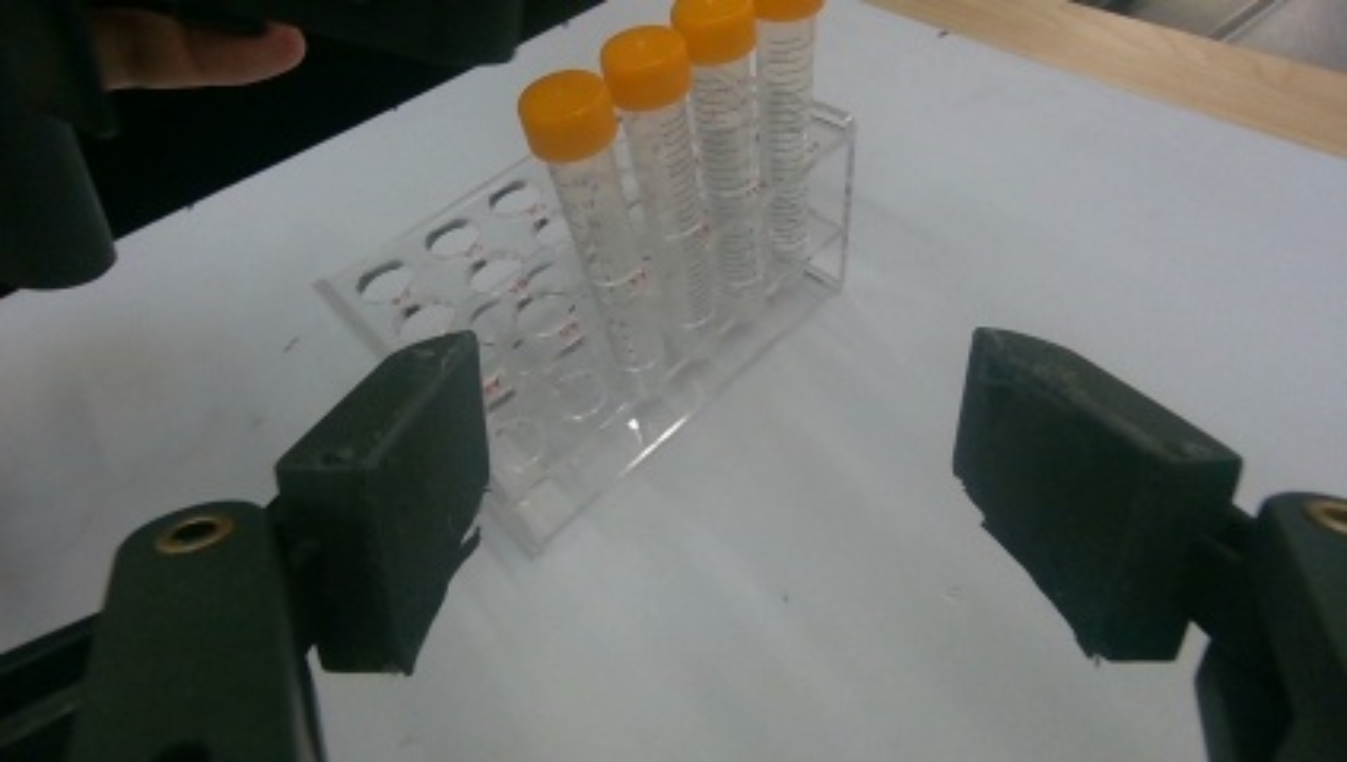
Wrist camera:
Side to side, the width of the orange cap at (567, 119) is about 1.9 cm.
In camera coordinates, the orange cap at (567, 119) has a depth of 14.8 cm.
